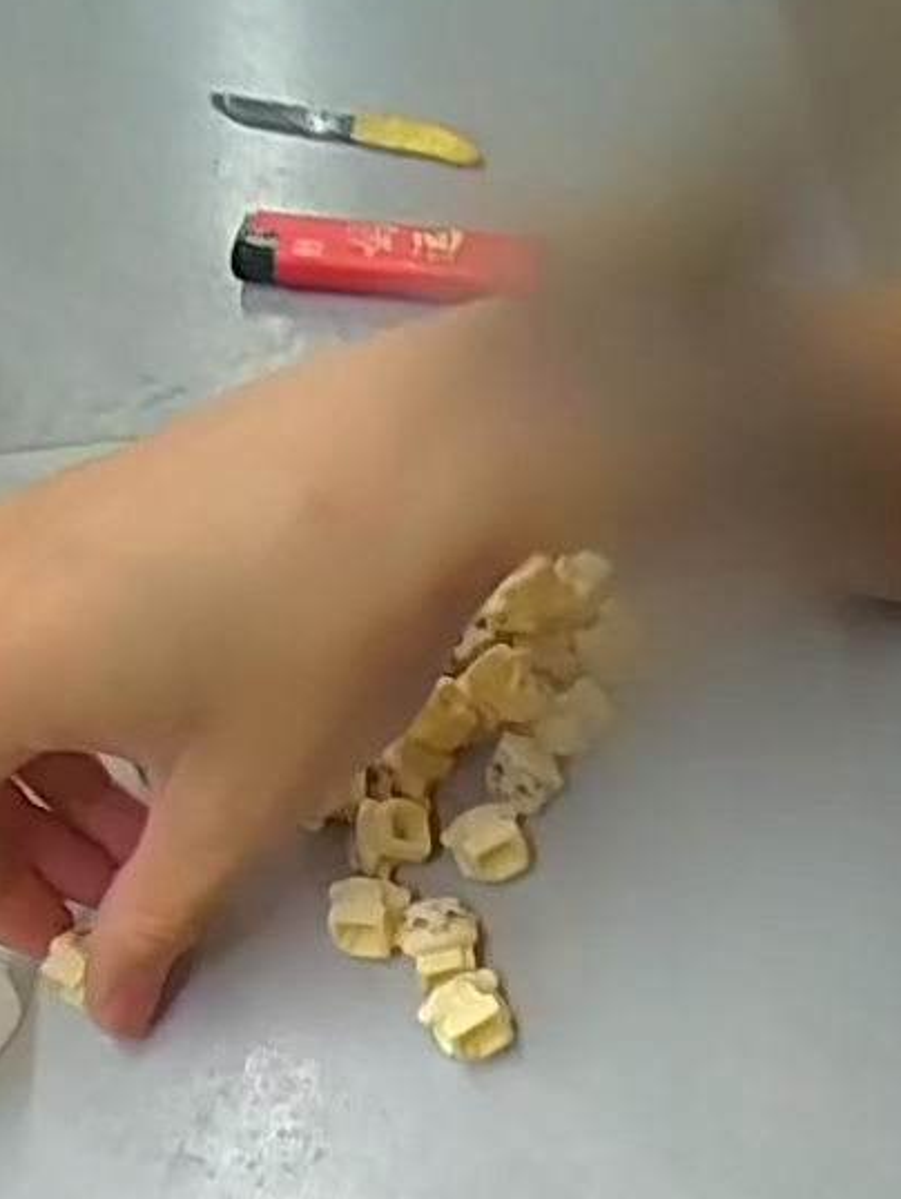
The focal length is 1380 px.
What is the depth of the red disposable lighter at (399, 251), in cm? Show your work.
Opposite edges: (233, 245), (528, 273)
Actual size: about 7.4 cm
Size in pixels = sqrt((528 - 233)^2 + (273 - 245)^2) = 296 px
Distance from the camera = focal length * actual size / size in pixels = 1380 * 7.4 / 296 = 34.5 cm
